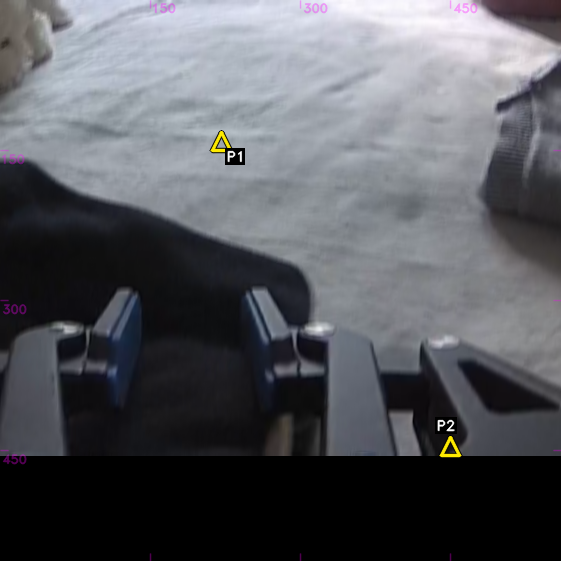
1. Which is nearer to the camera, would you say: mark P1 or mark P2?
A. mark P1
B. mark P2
B. mark P2
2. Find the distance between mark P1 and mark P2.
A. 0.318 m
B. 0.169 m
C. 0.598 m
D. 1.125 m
A. 0.318 m
